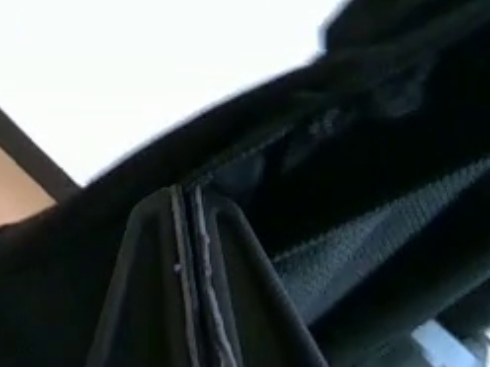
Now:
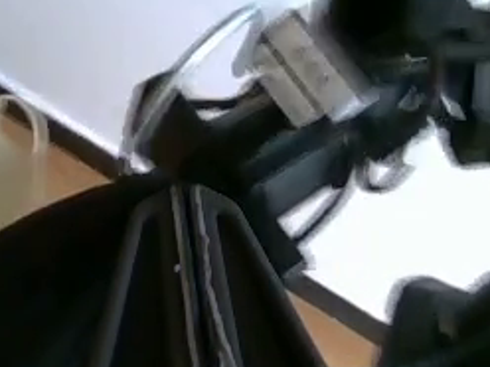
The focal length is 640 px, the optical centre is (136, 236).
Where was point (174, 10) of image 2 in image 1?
out of view
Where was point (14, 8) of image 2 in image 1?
out of view
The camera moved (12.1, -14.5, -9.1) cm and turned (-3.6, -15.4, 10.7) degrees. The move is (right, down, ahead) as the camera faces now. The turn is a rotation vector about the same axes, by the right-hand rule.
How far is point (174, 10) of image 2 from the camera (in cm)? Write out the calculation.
Match in image 1: out of view, so can't triangulate
Estimated depth ≈ 131.8 cm
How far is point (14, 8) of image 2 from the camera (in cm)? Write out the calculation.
Match in image 1: out of view, so can't triangulate
Estimated depth ≈ 146.2 cm
